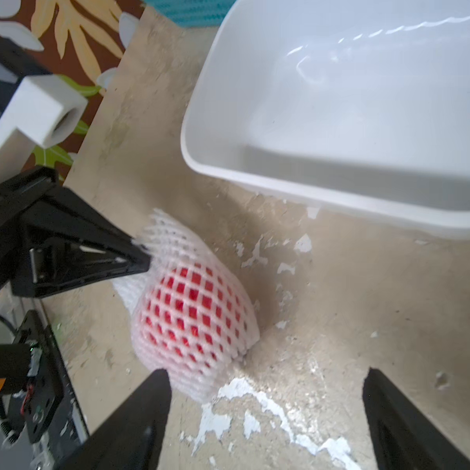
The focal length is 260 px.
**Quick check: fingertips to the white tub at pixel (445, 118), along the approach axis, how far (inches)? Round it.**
~5 inches

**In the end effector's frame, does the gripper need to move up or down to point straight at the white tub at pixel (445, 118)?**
up

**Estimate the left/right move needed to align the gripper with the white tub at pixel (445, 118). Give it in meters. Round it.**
0.11 meters right

